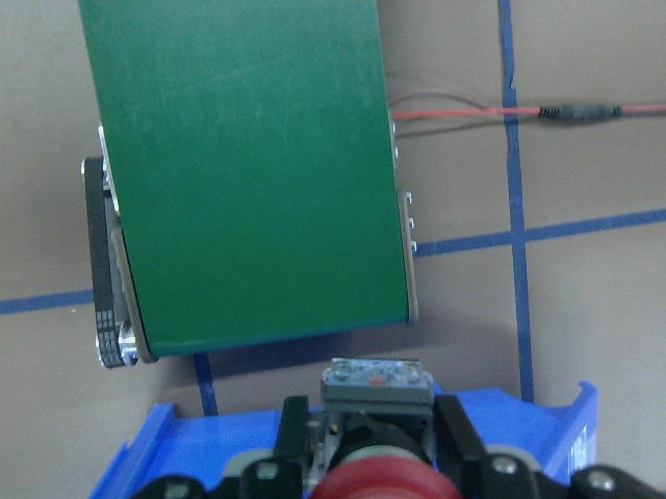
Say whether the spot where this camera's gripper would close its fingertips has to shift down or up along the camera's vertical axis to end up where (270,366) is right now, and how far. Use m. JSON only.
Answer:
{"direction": "down", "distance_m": 0.027}

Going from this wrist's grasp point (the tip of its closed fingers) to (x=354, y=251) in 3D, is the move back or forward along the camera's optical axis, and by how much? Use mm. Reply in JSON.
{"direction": "forward", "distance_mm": 111}

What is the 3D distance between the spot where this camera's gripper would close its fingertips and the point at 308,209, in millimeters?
135

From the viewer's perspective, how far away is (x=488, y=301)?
1.167ft

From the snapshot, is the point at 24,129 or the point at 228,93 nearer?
the point at 228,93

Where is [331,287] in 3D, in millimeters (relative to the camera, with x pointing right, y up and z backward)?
(-2, -22, -274)

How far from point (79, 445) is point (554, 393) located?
35.5cm

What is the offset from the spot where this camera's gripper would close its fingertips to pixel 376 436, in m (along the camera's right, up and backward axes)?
(0.000, 0.002, 0.016)

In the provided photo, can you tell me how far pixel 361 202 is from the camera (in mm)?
267

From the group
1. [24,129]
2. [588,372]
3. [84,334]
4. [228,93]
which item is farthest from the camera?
[588,372]

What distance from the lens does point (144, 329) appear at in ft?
0.882

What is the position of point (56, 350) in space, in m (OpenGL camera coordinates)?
(-0.194, -0.071, -0.336)

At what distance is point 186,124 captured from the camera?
0.252 metres

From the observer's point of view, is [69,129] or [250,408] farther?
[250,408]

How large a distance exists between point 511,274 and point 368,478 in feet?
0.873

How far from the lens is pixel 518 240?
35.0 centimetres

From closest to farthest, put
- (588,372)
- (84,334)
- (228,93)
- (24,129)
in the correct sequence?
1. (228,93)
2. (24,129)
3. (84,334)
4. (588,372)

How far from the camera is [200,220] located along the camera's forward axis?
26.2cm

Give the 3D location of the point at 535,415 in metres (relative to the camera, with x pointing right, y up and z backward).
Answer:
(0.131, -0.109, -0.316)

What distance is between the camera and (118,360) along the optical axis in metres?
0.274

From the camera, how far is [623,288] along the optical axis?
36.3cm

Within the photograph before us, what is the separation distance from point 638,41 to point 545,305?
196mm

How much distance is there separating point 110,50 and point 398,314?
0.675ft

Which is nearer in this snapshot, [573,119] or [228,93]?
[228,93]

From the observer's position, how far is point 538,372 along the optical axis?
1.207ft

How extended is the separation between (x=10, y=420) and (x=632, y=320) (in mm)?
462

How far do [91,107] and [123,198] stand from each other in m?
0.099
